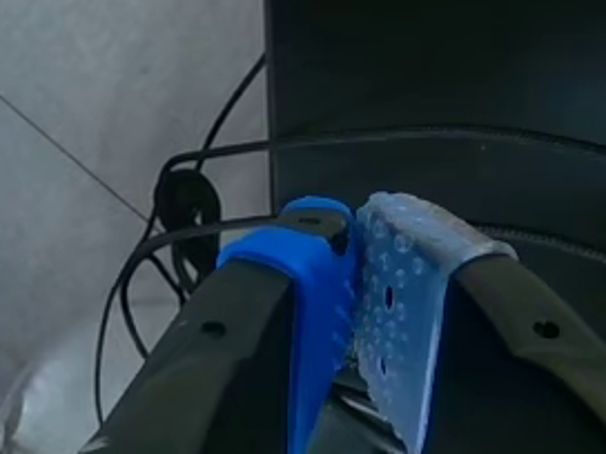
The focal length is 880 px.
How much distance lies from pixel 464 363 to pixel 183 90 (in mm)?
774

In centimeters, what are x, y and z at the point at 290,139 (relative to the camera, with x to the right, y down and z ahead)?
(-0.5, -3.6, 35.9)

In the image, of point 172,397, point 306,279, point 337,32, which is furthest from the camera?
point 337,32

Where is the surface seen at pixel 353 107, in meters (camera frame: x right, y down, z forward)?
(0.021, -0.050, 0.365)

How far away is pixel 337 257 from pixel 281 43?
0.26m

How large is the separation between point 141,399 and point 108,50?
0.80m

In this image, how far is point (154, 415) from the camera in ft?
0.25

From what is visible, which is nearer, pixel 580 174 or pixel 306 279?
pixel 306 279

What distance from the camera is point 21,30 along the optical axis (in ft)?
2.71

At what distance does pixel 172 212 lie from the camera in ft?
1.41

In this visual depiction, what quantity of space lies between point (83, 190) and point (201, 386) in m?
0.79

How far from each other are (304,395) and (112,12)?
777 millimetres

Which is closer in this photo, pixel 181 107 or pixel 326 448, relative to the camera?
pixel 326 448

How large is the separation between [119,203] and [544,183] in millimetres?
550

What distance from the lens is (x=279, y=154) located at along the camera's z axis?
36.5cm

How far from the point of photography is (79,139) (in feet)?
2.75

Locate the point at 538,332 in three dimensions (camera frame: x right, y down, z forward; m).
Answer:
(0.024, 0.011, 0.089)

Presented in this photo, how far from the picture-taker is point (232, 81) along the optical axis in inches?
33.37

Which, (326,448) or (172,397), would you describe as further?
(326,448)

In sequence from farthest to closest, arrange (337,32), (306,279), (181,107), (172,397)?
(181,107) → (337,32) → (306,279) → (172,397)

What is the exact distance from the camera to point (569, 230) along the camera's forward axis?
1.237ft

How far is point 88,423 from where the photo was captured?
859 mm

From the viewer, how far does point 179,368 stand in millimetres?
82
